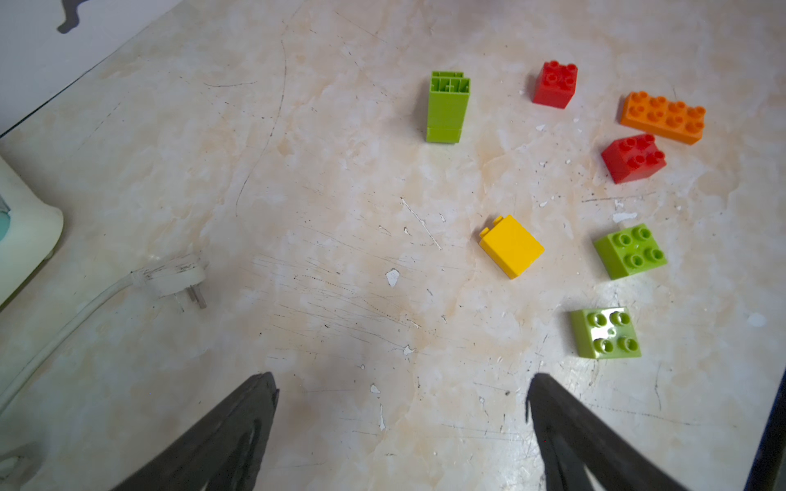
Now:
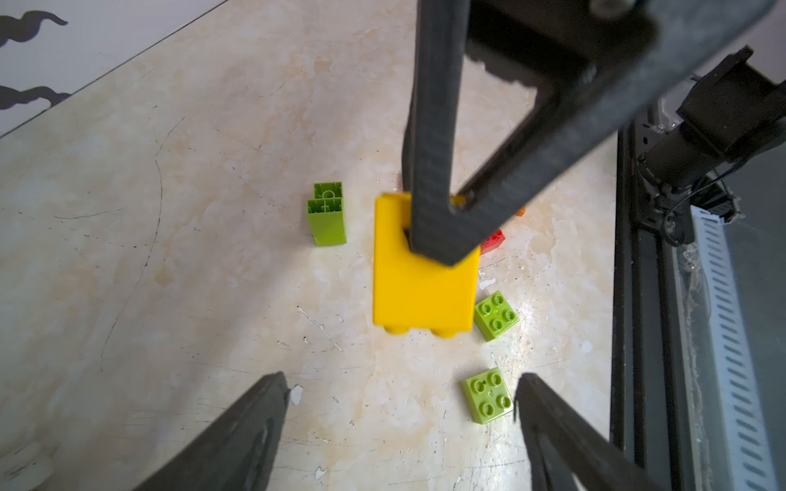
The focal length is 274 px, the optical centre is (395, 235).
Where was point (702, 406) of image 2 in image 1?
out of view
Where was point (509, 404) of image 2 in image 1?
[634, 347]
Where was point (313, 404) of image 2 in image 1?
[407, 290]
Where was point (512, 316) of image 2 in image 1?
[659, 256]
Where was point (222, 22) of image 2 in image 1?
out of view
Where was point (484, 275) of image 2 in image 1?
[622, 207]
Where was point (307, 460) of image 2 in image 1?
[396, 336]
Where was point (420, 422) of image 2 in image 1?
[516, 337]
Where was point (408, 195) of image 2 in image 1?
moved
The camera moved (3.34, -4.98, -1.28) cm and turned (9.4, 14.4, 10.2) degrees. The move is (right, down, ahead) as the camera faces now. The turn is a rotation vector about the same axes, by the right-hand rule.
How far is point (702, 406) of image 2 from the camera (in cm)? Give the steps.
In image 1: out of view, so can't triangulate
Estimated depth ≈ 25.1 cm
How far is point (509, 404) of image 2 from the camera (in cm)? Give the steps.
In image 1: (634, 347)
Lens distortion: small, but non-square pixels can throw off triangulation
Estimated depth ≈ 22.1 cm
